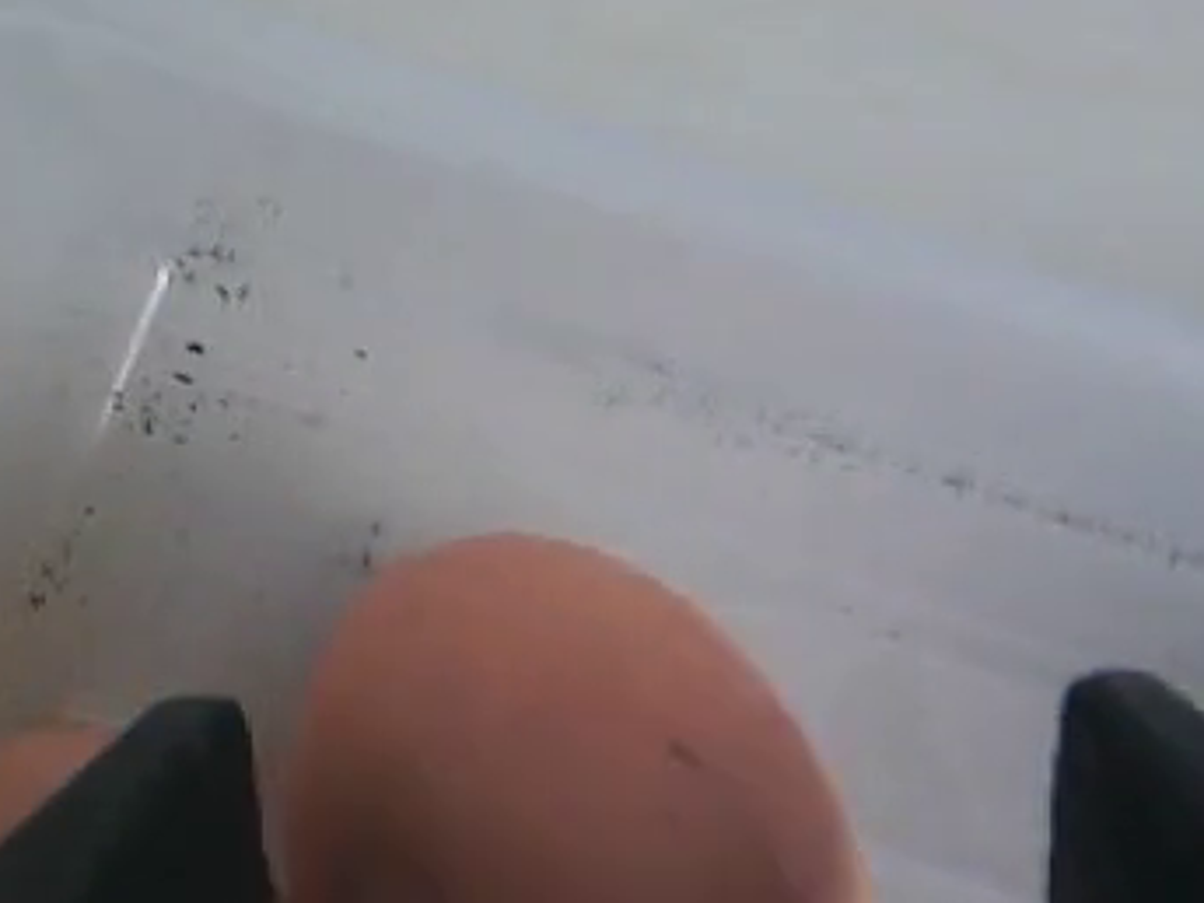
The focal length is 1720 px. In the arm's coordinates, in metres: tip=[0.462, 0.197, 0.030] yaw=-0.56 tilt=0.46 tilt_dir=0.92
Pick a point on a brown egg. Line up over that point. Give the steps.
Brown egg: pixel (575, 876)
Where the gripper would land: (651, 820)
Error right in the picture ≈ -0.006 m
Error up in the picture ≈ -0.004 m
Picture right, in the arm's axes = (cos(yaw), sin(yaw)) = (cos(-0.56), sin(-0.56)) = (0.847, -0.531)
Picture up, in the arm's axes = (-sin(yaw), cos(yaw)) = (0.531, 0.847)
Move = error right · picture right + error up · picture up = -0.006 · (0.847, -0.531) + (-0.004) · (0.531, 0.847) = (-0.007, 0.000) m
Target = tip + move = (0.462, 0.197) + (-0.007, 0.000) = (0.455, 0.197) m
Distance to move = √((-0.007)² + 0.000²) = 0.007 m
Lined up before the move (within 0.02 m)? 0.007 < 0.02, so yes
